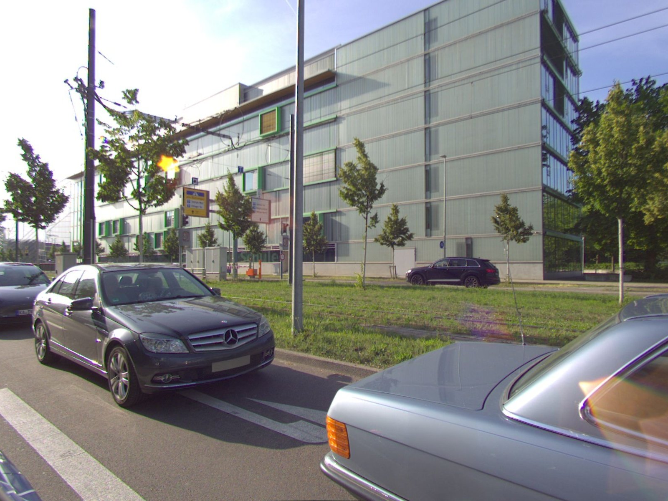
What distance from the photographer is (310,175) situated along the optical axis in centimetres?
5107

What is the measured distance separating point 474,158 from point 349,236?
15806 millimetres

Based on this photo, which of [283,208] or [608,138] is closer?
[608,138]

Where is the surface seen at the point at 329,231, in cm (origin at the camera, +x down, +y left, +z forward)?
(-218, 58, 4927)

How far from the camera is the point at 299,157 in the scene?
714cm

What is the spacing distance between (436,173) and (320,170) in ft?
49.6

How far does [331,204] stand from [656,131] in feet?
126

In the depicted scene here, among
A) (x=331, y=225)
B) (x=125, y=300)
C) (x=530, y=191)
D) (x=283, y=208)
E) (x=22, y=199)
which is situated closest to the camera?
(x=125, y=300)

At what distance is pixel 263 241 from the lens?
166 ft

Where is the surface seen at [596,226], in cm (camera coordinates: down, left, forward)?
(-198, -2233, 3608)

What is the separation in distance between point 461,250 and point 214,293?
35690mm

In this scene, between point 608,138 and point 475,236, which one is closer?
point 608,138

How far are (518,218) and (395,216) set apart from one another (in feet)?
33.2

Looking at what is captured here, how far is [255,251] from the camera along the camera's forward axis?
49.3 meters

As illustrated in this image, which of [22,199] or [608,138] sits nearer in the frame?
[608,138]

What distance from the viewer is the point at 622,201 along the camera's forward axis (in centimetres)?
1301

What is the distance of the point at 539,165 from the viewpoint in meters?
34.7

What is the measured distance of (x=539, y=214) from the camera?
34.6 metres

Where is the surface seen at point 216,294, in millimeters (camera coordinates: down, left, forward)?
(591, 1607, 5673)

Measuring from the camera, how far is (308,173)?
5135 centimetres

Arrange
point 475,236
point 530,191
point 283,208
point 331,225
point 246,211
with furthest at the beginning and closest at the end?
point 283,208 → point 331,225 → point 475,236 → point 530,191 → point 246,211

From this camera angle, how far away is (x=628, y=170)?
12.3m

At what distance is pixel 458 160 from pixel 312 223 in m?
15.4
